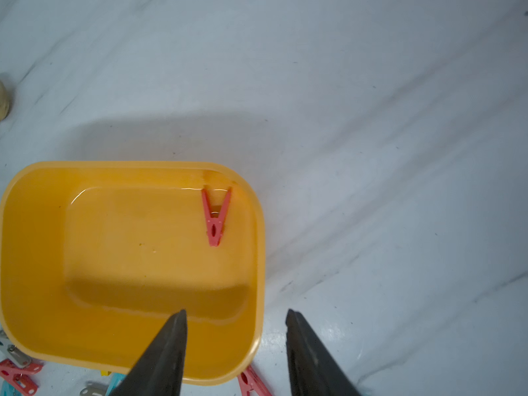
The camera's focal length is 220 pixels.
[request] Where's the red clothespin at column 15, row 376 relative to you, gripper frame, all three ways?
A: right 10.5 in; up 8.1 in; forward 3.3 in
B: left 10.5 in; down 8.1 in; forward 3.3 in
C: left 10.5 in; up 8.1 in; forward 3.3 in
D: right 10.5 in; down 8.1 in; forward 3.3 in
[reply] B: left 10.5 in; down 8.1 in; forward 3.3 in
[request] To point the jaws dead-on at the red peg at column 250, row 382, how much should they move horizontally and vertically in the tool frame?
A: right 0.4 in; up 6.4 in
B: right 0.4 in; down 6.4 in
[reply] B: right 0.4 in; down 6.4 in
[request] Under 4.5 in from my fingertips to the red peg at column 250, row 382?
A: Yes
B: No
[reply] B: No
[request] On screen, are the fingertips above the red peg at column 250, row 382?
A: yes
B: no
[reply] A: yes
